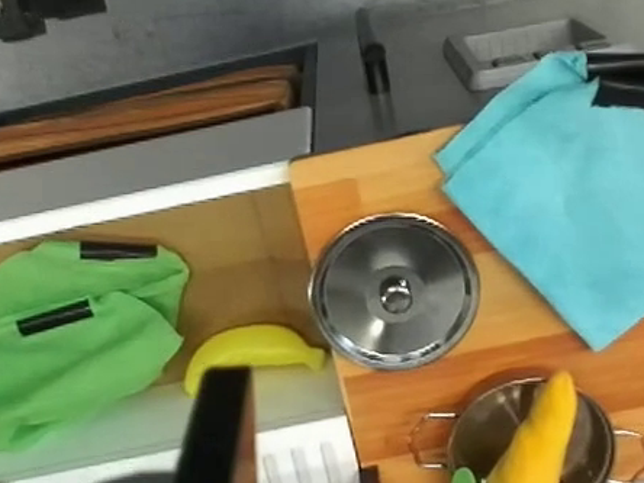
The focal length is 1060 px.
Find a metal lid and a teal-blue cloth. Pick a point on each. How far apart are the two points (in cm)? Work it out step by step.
Metal lid: at (396, 270), depth ≈ 61.9 cm
Teal-blue cloth: at (608, 193), depth ≈ 60.2 cm
Gap across the image ≈ 12.7 cm
Depth gap = 61.9 - 60.2 = 1.7 cm
Total distance = √(gap across the image² + depth gap²) = √(12.7² + 1.7²) = 12.8 cm
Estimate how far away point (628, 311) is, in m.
0.623
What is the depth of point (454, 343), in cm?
63.7
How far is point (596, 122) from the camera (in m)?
0.588
